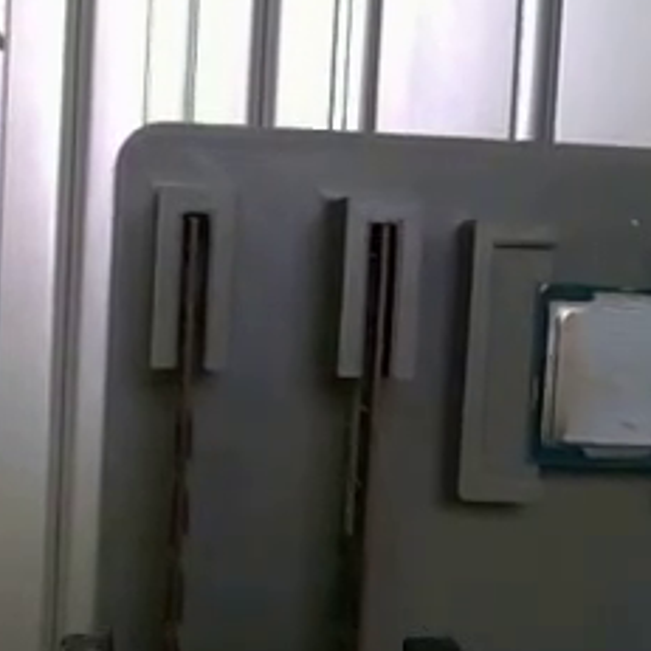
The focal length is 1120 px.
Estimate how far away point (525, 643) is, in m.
0.241
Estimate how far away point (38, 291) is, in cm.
24.0
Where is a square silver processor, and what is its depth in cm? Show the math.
Position in the image: (624, 353)
Opposite edges: (618, 455), (628, 294)
Size in pixels = sqrt((628 - 618)^2 + (455 - 294)^2) = 161 px
Physical size: about 3.3 cm
Distance from the camera = focal length * physical size / size in pixels = 1120 * 3.3 / 161 = 23.0 cm
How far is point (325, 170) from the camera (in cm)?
23.3
